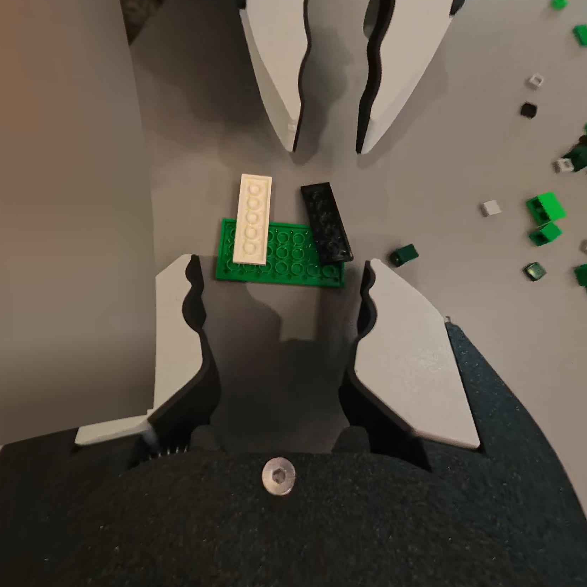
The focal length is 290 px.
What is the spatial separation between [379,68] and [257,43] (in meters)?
0.050

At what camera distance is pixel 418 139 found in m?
0.171

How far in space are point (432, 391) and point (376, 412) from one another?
0.049 feet

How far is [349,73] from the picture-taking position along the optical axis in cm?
17.6

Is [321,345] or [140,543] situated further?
[321,345]

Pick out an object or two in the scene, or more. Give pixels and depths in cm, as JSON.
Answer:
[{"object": "black plate", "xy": [326, 222], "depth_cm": 14.6}, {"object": "green plate", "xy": [284, 266], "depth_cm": 14.5}, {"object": "white plate", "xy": [254, 220], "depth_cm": 14.4}]

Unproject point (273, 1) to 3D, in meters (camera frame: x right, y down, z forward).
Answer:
(-0.007, -0.104, 0.095)

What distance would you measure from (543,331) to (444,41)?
0.638 ft

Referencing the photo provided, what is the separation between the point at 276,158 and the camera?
0.524 ft

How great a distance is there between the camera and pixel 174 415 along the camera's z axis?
0.211 ft

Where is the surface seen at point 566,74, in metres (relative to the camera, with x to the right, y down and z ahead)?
(0.184, -0.149, 0.193)

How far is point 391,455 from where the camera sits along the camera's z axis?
0.070 metres

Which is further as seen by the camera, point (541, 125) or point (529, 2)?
point (529, 2)

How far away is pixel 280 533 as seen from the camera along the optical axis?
0.148 ft

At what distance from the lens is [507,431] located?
0.064 m

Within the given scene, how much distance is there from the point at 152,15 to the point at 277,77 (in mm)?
138

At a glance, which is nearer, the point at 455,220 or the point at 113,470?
the point at 113,470

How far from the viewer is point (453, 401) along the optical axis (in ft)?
0.227
